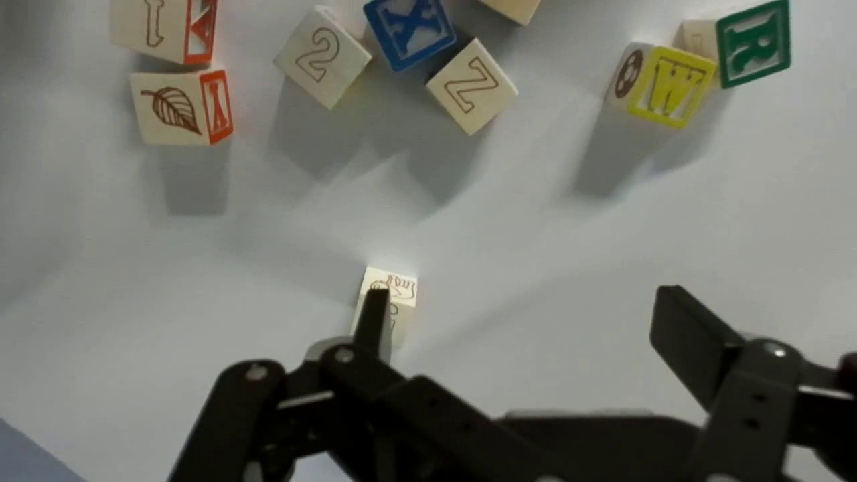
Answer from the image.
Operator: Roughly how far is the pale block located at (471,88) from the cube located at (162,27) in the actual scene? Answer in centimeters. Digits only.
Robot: 12.3
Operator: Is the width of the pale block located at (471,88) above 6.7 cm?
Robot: No.
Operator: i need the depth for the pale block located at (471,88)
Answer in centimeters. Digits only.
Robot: 20.7
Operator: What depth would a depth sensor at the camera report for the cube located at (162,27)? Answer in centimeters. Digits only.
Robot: 18.9
